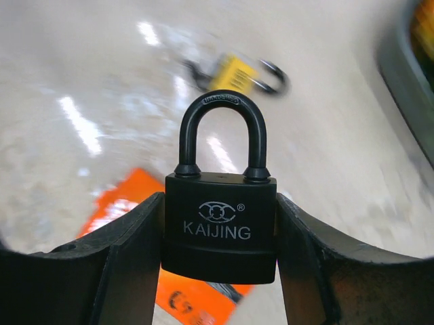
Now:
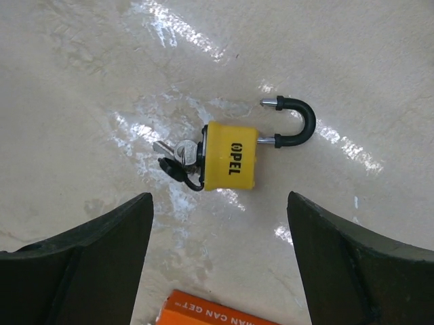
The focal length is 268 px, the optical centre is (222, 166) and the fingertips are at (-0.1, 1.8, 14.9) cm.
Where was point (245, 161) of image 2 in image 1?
[244, 84]
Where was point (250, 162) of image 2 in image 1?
[247, 87]
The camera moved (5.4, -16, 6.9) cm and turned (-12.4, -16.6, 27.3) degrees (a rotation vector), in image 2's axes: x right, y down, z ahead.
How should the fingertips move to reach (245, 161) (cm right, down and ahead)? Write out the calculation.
Same point in image 1: (244, 84)
Lens distortion: small
With the camera's turn undone = (244, 84) rotated by (12.4, 16.6, -27.3) degrees = (267, -10)
Parallax in y = -10 - 161 = -171 px
Pixels from centre = -10 - 166 = -176 px
Depth = (focal length * move down - pixels from centre * move ahead) / parallax = (268 * (-16) - (-176) * 6.9) / (-171) = (-4288 - (-1214.4)) / (-171) = -3073.6 / (-171) = 18.0 cm
Right of the camera = (x - centre x) * depth / focal length = (245 - 222) * 18.0 / 268 = 1.5 cm
Down from the camera = (y - centre y) * depth / focal length = (161 - 166) * 18.0 / 268 = -0.3 cm
From the fingertips = (right, down, depth) - fingertips = (1.5, -0.3, 18.0) - (-0.1, 1.8, 14.9) = (1.6, -2.1, 3.1) cm
Would closing now pinch that exact spot? no
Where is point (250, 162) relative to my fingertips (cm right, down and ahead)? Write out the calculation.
Same point in image 1: (247, 87)
Lens distortion: small
With the camera's turn undone = (247, 87) rotated by (12.4, 16.6, -27.3) degrees = (272, -9)
Parallax in y = -9 - 162 = -171 px
Pixels from centre = -9 - 166 = -175 px
Depth = (focal length * move down - pixels from centre * move ahead) / parallax = (268 * (-16) - (-175) * 6.9) / (-171) = (-4288 - (-1207.5)) / (-171) = -3080.5 / (-171) = 18.0 cm
Right of the camera = (x - centre x) * depth / focal length = (250 - 222) * 18.0 / 268 = 1.9 cm
Down from the camera = (y - centre y) * depth / focal length = (162 - 166) * 18.0 / 268 = -0.3 cm
From the fingertips = (right, down, depth) - fingertips = (1.9, -0.3, 18.0) - (-0.1, 1.8, 14.9) = (2.0, -2.1, 3.1) cm
Would closing now pinch that exact spot? no
